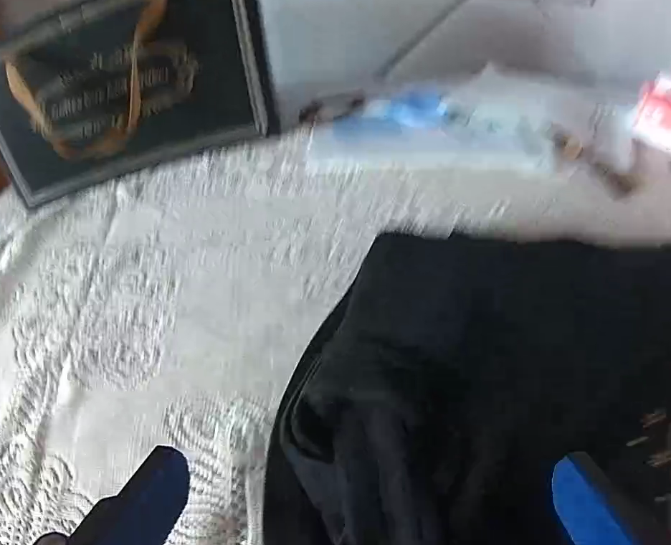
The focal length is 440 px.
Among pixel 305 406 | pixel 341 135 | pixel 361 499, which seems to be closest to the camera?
pixel 361 499

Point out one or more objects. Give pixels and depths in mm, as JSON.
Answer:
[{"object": "black garment", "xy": [512, 400], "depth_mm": 168}]

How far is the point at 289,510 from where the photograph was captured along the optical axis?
0.539 ft

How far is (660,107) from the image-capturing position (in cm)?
32.6

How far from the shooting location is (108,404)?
8.62 inches

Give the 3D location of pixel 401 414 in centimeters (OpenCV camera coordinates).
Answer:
(2.5, 5.5, 16.5)

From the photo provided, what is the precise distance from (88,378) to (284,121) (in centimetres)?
29.7

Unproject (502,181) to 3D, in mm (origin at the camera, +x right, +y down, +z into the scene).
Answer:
(128, -73, 320)

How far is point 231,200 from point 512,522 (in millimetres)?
289

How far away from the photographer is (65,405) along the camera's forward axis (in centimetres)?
22.0

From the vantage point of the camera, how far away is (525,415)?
16.2 centimetres

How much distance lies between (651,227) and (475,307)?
0.644ft

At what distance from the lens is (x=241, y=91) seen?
0.356 meters

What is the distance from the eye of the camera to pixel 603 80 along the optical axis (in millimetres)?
589

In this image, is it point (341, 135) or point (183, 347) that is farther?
point (341, 135)

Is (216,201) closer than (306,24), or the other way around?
(216,201)

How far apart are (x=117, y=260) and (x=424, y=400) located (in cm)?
24.9

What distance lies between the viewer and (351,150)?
0.363m
